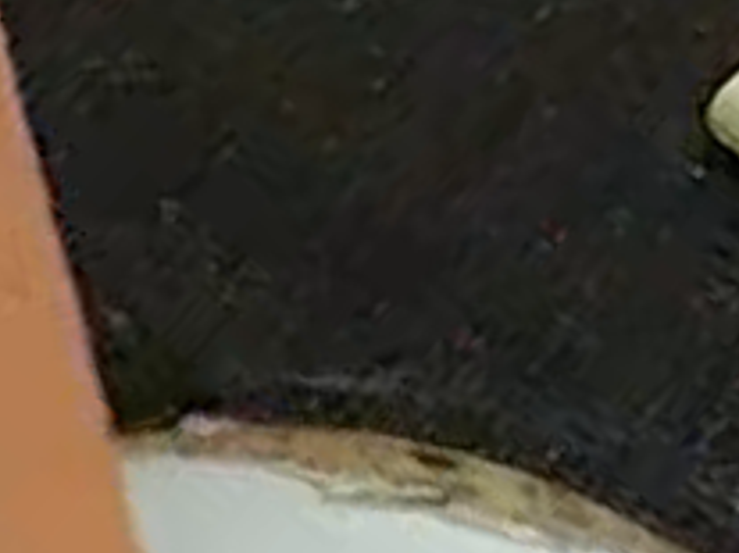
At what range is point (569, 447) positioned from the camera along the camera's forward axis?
17.71 inches

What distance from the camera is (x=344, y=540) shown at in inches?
21.07

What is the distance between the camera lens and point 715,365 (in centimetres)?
45.2

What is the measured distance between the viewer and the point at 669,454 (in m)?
0.444

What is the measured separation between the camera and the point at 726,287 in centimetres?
46.4

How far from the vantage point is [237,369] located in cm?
46.3

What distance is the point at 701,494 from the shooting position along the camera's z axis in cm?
44.0

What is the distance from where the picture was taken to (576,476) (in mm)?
448

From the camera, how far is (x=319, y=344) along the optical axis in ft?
1.524

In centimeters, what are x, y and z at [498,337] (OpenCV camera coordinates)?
(2.7, 1.3, 46.3)
